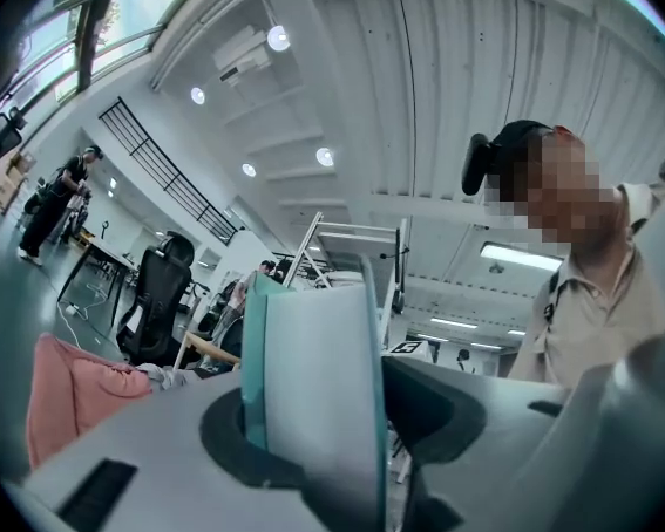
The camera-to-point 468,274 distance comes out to 2.82 meters.
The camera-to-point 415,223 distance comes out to 2.30 meters.
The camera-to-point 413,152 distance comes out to 1.49 meters.
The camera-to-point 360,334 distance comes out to 0.08 meters.
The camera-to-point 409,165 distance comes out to 1.63 meters.
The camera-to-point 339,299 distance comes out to 0.09 meters.
